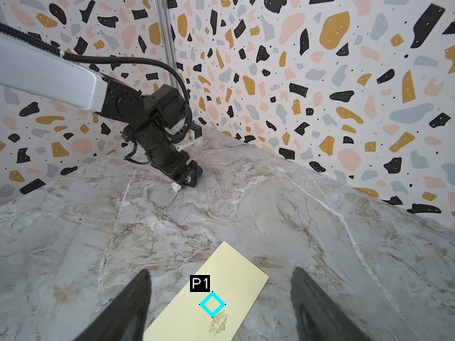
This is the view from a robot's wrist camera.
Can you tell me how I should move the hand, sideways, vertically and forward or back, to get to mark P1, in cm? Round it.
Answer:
1 cm to the left, then 25 cm down, then 13 cm forward
